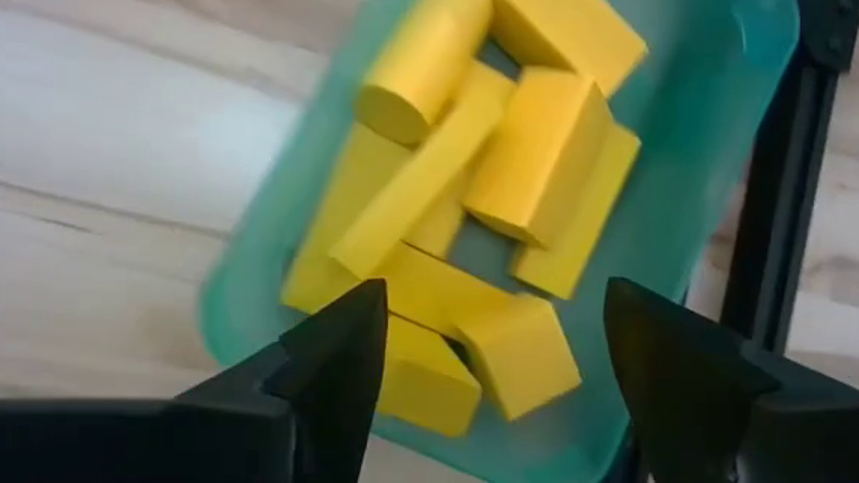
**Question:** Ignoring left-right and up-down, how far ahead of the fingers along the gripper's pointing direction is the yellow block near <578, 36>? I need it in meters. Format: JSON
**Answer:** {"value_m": 0.099}

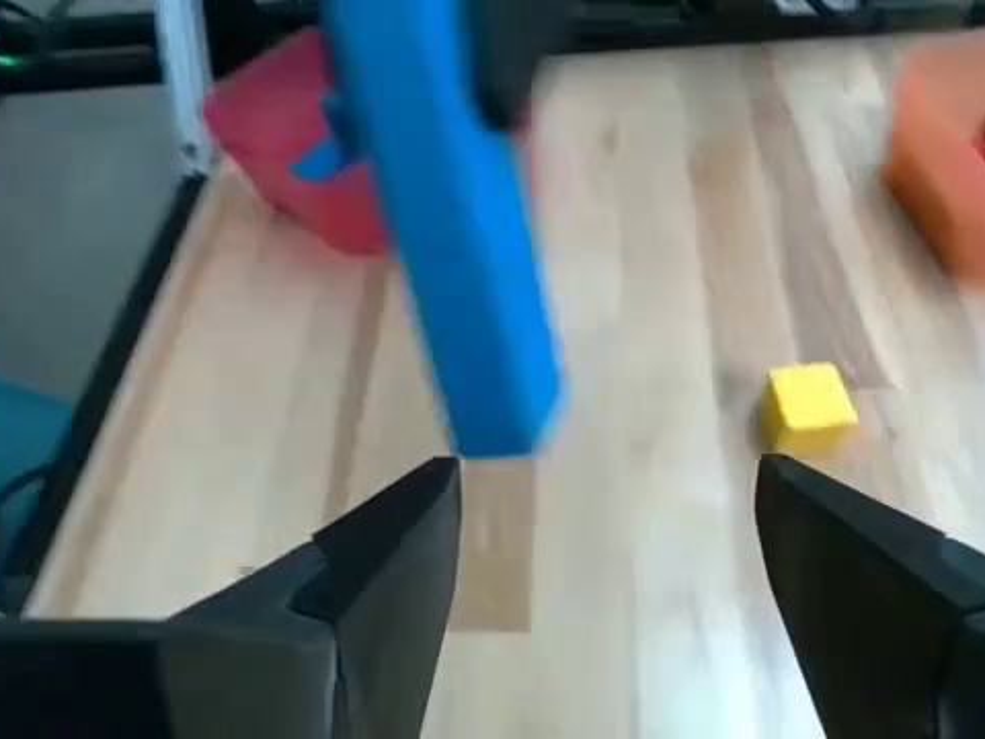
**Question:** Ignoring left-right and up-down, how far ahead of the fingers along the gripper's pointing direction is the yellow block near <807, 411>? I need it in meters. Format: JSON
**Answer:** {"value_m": 0.165}

